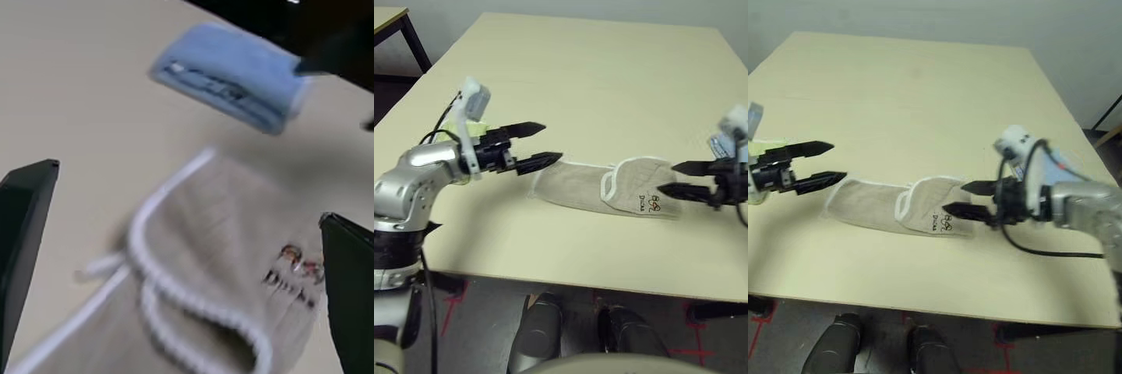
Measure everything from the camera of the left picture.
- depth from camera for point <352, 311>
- about 10.9 cm
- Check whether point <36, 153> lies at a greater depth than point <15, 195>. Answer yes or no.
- yes
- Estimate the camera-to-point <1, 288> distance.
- about 7.7 cm
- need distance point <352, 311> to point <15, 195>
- about 7.7 cm
